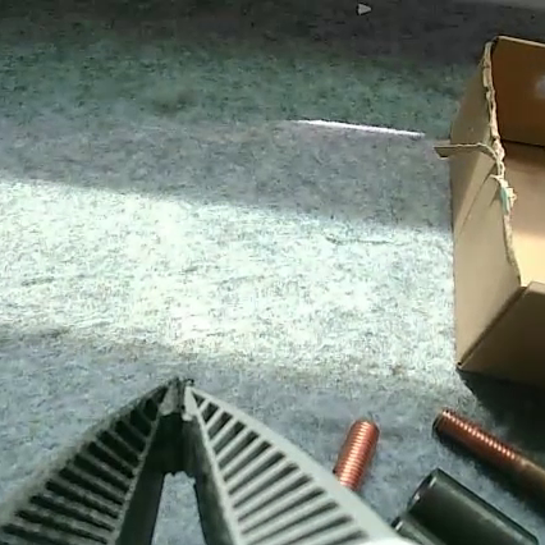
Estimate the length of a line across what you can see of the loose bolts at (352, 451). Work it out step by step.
Actual size ≈ 1.0 cm
Opposite edges: (342, 447), (372, 459)
Size in pixels = √((372 - 342)² + (459 - 447)²) = 32 px
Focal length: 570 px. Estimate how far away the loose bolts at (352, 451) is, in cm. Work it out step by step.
Depth = focal length · actual size / size in pixels = 570 · 1.0 / 32 = 17.8 cm
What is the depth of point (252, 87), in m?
0.319
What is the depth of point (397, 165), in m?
0.290
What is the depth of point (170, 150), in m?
0.284
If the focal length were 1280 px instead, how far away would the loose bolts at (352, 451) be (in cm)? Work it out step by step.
Depth = focal length · actual size / size in pixels = 1280 · 1.0 / 32 = 40.0 cm
